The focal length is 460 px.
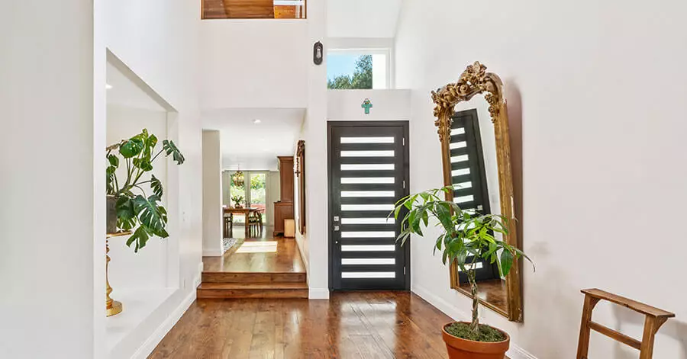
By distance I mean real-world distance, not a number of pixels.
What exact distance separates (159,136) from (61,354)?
9.03 ft

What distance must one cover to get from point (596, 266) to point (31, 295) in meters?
2.82

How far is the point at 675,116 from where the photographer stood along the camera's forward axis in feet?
6.42

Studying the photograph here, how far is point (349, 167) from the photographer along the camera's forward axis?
19.3 feet

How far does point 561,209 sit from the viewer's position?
277 centimetres

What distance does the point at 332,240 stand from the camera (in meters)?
5.89

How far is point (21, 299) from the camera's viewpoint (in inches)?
83.7

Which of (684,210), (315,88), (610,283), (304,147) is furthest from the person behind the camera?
(304,147)

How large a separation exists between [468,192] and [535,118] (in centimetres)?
94

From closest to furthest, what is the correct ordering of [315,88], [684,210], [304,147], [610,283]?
[684,210] < [610,283] < [315,88] < [304,147]

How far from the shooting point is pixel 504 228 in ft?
10.3

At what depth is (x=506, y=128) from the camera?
3.16 metres

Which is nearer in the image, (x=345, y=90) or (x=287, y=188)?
(x=345, y=90)

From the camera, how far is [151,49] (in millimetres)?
3699

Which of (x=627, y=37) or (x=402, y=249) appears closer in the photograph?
(x=627, y=37)

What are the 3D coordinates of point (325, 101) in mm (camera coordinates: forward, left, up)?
(5539, 217, 942)

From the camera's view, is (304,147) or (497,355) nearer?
(497,355)

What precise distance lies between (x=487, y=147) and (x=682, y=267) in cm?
171

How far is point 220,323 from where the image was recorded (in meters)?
4.43

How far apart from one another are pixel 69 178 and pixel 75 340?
0.78m

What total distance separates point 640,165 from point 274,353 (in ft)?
9.12

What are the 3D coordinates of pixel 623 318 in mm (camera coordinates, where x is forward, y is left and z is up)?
(2279, -1393, -696)

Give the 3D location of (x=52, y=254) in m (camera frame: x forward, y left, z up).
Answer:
(2.16, 1.37, -0.35)
